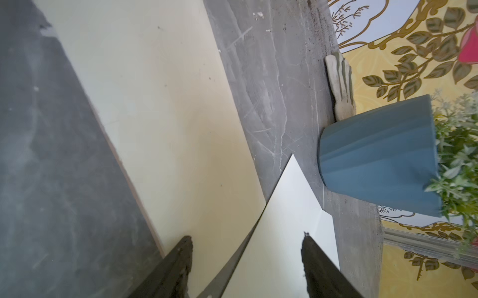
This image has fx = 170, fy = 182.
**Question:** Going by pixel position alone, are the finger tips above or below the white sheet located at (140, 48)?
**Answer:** below

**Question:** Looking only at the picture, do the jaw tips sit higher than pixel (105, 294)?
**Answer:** yes

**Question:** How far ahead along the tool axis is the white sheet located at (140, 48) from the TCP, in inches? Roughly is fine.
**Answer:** 2 in

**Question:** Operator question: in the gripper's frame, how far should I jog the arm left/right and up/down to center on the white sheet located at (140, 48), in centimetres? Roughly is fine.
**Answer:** left: 7 cm, up: 9 cm

